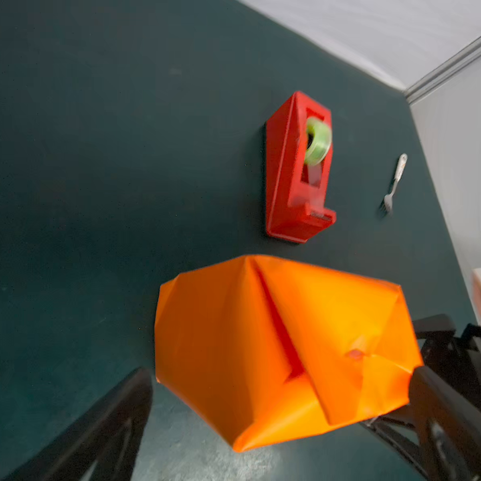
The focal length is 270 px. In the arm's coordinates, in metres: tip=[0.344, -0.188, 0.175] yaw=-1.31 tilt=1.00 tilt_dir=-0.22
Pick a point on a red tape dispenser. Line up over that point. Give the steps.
Red tape dispenser: pixel (298, 129)
Where the gripper would land: (213, 377)
Offset right in the picture ≈ 0.097 m
Offset up in the picture ≈ 0.221 m
Picture right, in the arm's axes = (cos(yaw), sin(yaw)) = (cos(-1.31), sin(-1.31)) = (0.258, -0.966)
Picture up, in the arm's axes = (-sin(yaw), cos(yaw)) = (0.966, 0.258)
Move = offset right · picture right + offset up · picture up = 0.097 · (0.258, -0.966) + 0.221 · (0.966, 0.258) = (0.239, -0.037) m
New position = tip + move = (0.344, -0.188) + (0.239, -0.037) = (0.583, -0.225) m
Length of the move = √(0.239² + (-0.037)²) = 0.242 m
Lined up already (within 0.02 m)? 0.242 ≥ 0.02, so no
